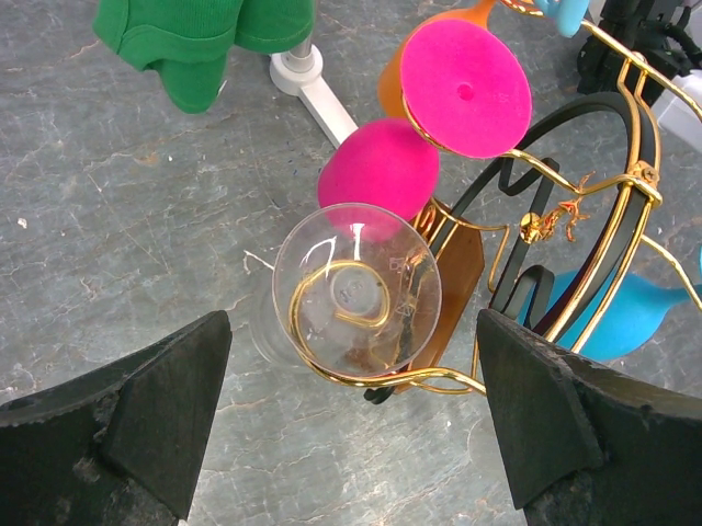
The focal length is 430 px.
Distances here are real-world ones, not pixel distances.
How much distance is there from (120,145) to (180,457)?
41.1 cm

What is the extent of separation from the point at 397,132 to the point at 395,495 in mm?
356

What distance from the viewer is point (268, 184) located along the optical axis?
46.0 cm

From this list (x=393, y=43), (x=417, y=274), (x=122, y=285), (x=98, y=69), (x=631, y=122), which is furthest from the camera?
(x=393, y=43)

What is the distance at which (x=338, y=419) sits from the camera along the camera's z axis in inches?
16.93

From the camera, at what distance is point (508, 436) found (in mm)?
117

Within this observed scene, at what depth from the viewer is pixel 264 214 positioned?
0.452m

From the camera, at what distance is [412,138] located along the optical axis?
272 mm

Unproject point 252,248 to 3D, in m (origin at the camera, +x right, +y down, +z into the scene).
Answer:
(-0.108, -0.015, 0.442)

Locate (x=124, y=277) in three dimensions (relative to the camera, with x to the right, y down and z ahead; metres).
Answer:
(-0.222, 0.015, 0.404)

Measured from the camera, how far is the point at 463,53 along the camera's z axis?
0.217m

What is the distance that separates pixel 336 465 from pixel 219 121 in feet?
1.237

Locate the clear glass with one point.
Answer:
[357, 287]

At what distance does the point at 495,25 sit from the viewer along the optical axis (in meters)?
0.592

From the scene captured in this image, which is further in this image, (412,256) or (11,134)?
(11,134)

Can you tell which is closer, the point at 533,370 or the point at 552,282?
the point at 533,370

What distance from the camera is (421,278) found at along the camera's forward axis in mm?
175

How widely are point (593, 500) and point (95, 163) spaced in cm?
47.6
